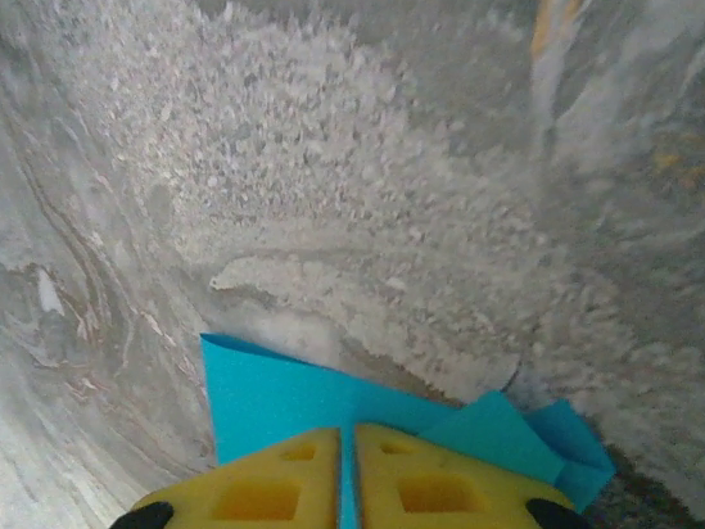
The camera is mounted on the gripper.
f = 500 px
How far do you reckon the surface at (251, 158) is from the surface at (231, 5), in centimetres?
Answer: About 2.7 cm, straight-line.
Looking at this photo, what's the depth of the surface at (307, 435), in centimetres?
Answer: About 8.5 cm from the camera.
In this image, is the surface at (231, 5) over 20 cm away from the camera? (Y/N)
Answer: N
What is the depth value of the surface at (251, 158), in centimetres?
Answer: 9.6 cm, roughly.
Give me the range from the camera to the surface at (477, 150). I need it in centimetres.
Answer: It's about 6.7 cm away.
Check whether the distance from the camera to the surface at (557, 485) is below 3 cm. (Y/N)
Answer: N
